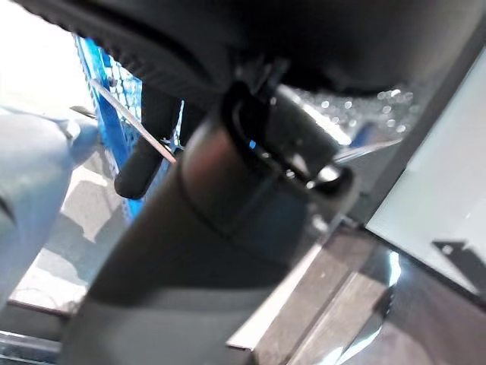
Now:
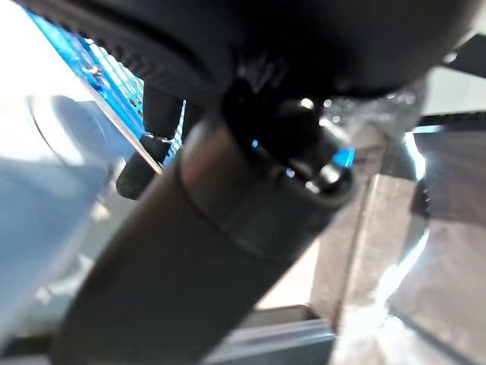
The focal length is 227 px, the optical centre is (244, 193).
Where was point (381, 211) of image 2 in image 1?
[348, 302]
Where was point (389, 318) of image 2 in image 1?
out of view
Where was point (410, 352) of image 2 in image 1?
out of view
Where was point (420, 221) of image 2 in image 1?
[378, 319]
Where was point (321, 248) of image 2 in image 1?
[286, 306]
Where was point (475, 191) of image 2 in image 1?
[430, 319]
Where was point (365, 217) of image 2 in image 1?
[333, 303]
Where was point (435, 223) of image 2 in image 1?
[389, 326]
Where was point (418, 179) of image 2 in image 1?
[389, 284]
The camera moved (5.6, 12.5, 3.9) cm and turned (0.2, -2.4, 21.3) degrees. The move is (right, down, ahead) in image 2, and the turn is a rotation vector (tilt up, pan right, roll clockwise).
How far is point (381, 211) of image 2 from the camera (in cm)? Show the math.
Match in image 1: (348, 302)
Lens distortion: small
Corrected for the turn = (348, 302) rotated by (-0.2, 2.4, -21.3) degrees = (394, 257)
Parallax in y = 257 - 211 = 46 px
Pixels from centre = 257 - 193 = 64 px
Depth = (focal length × move down - pixels from centre × move ahead) / parallax = (227 × 12.5 - 64 × 3.9) / 46 = (2837.5 - 249.6) / 46 = 2587.9 / 46 = 56.3 cm
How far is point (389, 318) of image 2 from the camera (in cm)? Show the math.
Match in image 1: out of view, so can't triangulate
Depth by eye ≈ 62.8 cm
